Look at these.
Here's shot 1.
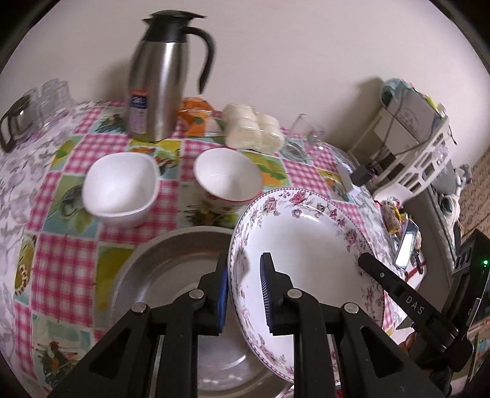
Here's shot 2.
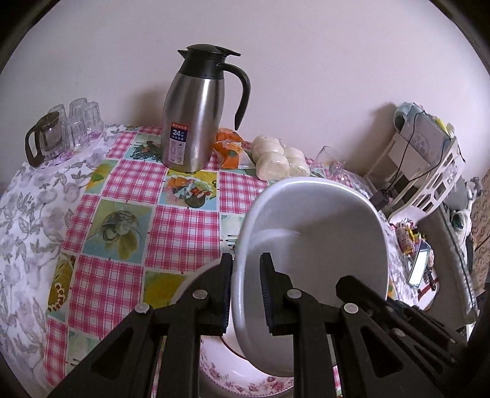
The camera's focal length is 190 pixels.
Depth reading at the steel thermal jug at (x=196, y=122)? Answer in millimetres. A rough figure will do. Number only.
327
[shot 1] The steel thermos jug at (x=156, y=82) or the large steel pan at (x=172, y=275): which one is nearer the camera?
large steel pan
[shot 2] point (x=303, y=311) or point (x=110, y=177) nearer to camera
point (x=303, y=311)
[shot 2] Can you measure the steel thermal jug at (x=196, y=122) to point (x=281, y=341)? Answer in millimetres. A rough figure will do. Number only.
362
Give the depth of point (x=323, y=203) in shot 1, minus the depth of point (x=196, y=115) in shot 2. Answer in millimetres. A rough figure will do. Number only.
-124
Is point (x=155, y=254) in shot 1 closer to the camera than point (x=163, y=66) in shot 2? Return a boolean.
true
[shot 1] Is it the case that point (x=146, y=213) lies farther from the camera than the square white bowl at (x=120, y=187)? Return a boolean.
false
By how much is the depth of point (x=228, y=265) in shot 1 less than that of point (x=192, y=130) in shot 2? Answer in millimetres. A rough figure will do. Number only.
232
